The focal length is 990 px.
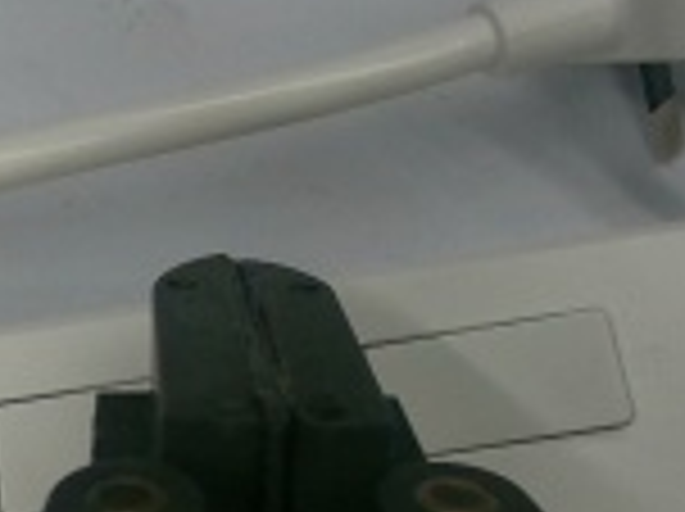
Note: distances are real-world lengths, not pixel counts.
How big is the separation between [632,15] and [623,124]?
2.8 centimetres

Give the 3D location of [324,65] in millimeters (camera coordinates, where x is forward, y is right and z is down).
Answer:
(127, -3, -24)

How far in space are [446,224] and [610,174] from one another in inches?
1.00

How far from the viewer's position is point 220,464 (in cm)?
7.5

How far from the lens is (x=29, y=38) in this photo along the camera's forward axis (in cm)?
15.2

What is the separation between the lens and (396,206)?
0.494ft

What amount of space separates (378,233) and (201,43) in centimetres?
4.1

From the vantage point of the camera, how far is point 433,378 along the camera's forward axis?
0.117 metres

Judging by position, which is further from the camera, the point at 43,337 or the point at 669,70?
the point at 669,70

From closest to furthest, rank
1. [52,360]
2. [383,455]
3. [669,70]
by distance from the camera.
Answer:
[383,455], [52,360], [669,70]

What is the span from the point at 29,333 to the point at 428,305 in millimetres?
47

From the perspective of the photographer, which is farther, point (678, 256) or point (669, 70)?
point (669, 70)

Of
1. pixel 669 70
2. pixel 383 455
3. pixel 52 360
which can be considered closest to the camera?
pixel 383 455

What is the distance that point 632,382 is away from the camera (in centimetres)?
12.0

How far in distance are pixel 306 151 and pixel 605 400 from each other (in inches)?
2.27

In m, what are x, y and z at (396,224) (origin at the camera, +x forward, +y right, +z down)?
(0.150, 0.007, -0.005)

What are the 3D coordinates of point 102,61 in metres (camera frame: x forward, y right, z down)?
(0.152, -0.038, -0.031)

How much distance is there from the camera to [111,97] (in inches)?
5.92

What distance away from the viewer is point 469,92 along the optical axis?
0.515ft

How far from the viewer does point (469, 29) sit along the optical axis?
130 mm

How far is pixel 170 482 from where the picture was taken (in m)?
0.071

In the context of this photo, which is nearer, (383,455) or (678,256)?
(383,455)

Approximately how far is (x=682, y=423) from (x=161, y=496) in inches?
2.79
